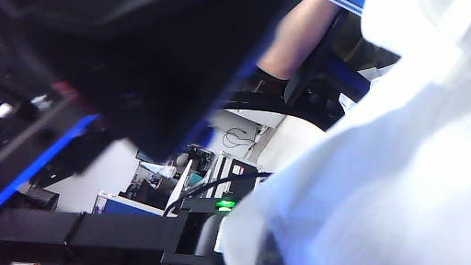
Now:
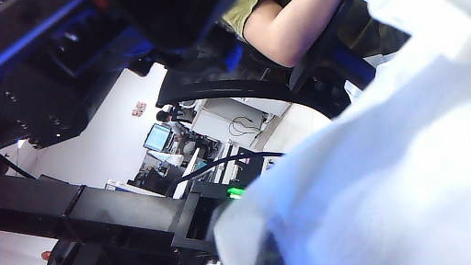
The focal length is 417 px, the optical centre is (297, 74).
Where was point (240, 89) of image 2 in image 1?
[234, 101]
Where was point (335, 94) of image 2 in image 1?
[329, 107]
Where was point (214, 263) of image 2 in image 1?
out of view
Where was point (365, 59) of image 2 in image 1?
[360, 72]
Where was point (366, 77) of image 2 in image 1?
[360, 90]
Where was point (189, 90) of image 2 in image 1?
hidden
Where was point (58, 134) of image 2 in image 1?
moved
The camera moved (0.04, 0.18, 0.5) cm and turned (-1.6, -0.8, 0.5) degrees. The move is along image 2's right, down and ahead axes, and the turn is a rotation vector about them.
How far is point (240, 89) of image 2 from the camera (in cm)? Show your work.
Match in image 1: (234, 101)
Lens distortion: small
Without the rotation = (234, 101) rotated by (1.6, 0.8, -0.5) degrees = (240, 90)
Parallax in y = 90 - 89 = 1 px, too small to triangulate
Depth ≈ 106.5 cm
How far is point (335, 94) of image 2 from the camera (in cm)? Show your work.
Match in image 1: (329, 107)
Lens distortion: small
Without the rotation = (329, 107) rotated by (1.6, 0.8, -0.5) degrees = (335, 95)
Parallax in y = 95 - 94 = 1 px, too small to triangulate
Depth ≈ 107.5 cm
